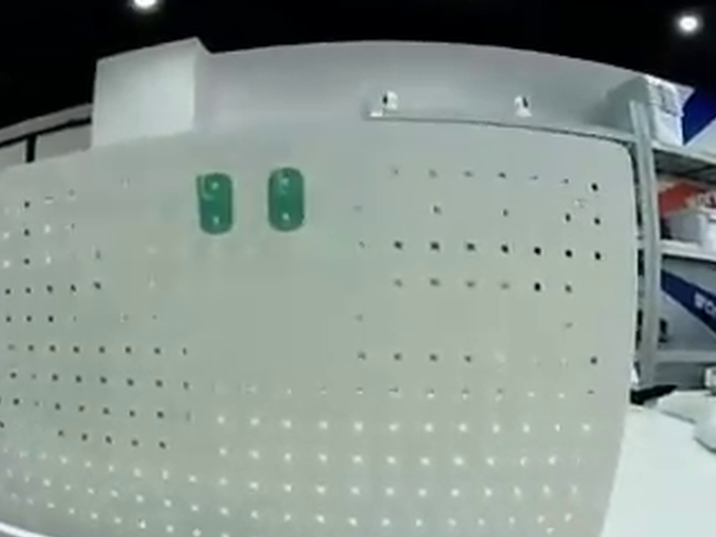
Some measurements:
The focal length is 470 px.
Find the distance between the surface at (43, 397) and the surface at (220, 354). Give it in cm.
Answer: around 17.6cm
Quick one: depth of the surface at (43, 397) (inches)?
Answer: around 13.1in
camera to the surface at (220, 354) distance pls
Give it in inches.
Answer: around 13.0in
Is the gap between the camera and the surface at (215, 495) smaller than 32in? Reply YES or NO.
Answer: YES
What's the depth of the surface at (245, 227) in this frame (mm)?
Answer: around 332mm
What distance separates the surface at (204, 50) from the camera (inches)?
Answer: around 106.7in
